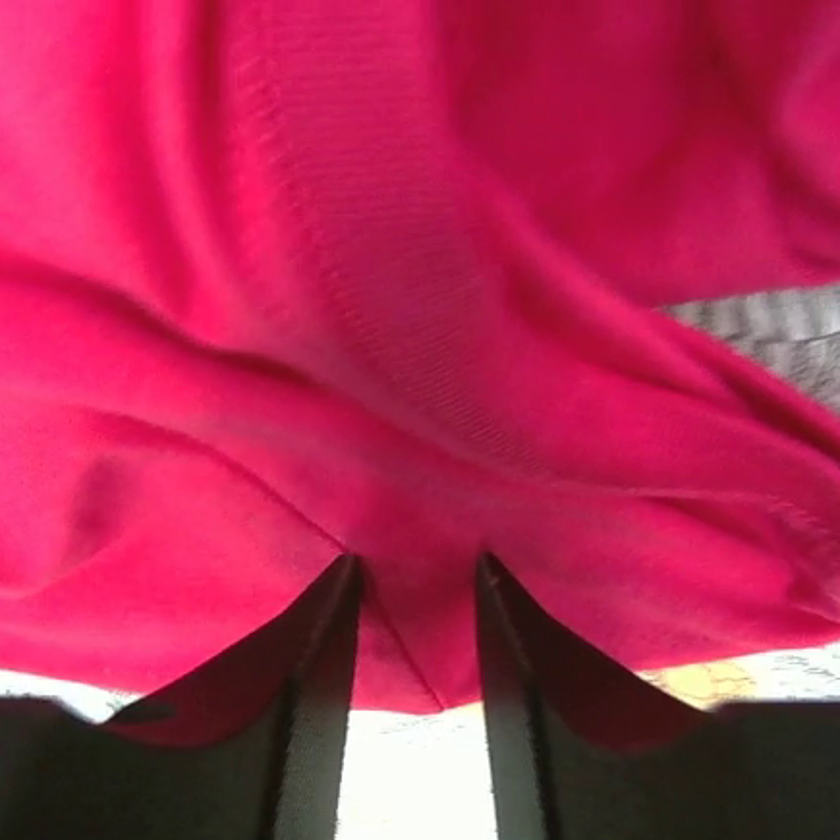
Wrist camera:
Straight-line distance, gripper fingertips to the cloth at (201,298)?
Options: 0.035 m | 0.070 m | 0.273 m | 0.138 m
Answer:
0.070 m
